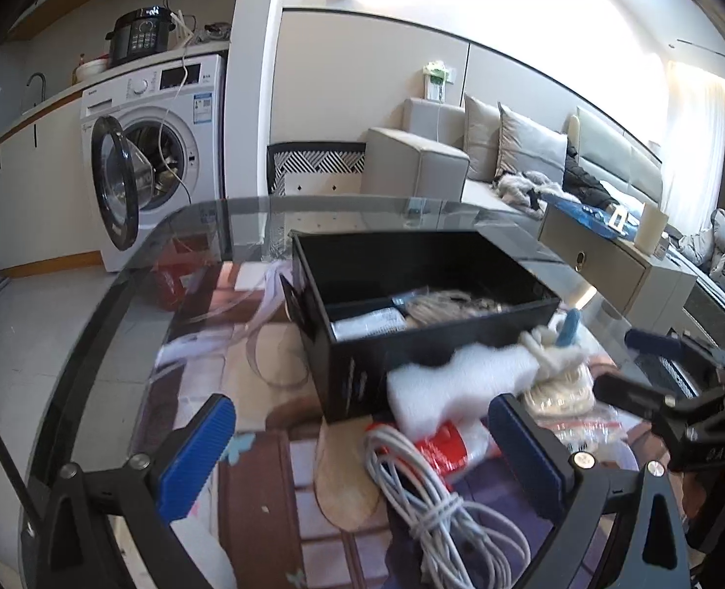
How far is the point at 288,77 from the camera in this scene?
47.63 inches

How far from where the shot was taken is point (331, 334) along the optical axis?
0.452ft

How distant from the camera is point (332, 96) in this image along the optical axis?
1.318 metres

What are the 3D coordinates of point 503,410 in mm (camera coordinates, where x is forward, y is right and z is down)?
(92, 50, 40)

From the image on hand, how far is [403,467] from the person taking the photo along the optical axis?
12.8cm

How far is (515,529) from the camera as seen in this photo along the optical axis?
0.385ft

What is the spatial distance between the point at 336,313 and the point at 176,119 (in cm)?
101.4

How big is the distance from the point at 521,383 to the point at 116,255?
4.737 ft

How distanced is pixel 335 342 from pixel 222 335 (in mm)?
139

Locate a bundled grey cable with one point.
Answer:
[443,517]

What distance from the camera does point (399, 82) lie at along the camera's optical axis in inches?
51.92

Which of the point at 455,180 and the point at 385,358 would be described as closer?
the point at 385,358

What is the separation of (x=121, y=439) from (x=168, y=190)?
107.1 centimetres

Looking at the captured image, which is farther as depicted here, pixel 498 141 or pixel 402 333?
pixel 498 141

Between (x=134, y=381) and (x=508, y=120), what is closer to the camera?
(x=134, y=381)

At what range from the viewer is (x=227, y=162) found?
947mm

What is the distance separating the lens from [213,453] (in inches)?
3.19

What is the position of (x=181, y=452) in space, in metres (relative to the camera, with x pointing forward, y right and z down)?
(0.064, -0.050, 0.043)
